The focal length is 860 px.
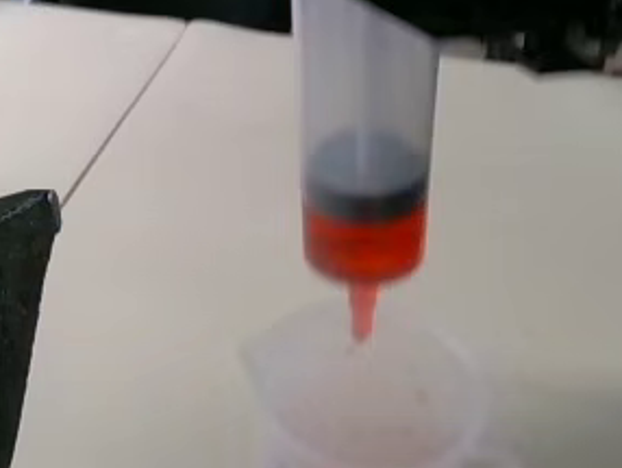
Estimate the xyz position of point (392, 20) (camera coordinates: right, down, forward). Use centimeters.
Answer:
(2.1, -5.4, 21.4)

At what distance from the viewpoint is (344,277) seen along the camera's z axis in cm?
25.9

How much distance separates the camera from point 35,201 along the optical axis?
0.096 m

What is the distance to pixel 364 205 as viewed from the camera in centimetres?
24.3

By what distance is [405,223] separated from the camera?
0.249 metres

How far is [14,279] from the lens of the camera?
0.284 feet

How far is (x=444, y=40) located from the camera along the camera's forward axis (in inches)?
8.46

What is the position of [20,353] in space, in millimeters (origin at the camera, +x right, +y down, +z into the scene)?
(-29, 12, 87)

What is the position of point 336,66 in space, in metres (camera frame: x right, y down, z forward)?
(0.007, -0.044, 0.223)

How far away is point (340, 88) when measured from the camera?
0.227 metres

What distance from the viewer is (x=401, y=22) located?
0.209 meters

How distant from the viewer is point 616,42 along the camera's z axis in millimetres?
234
